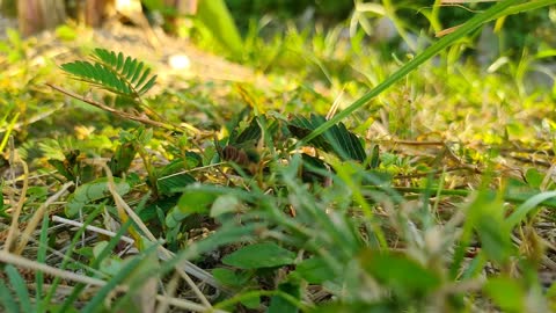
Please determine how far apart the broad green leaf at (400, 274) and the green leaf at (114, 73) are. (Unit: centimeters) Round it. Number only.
20
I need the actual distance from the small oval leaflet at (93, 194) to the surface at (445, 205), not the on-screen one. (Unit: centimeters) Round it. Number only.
12
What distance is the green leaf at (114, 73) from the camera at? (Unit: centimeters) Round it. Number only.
40
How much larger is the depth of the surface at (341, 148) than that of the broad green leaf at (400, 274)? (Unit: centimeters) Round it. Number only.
13
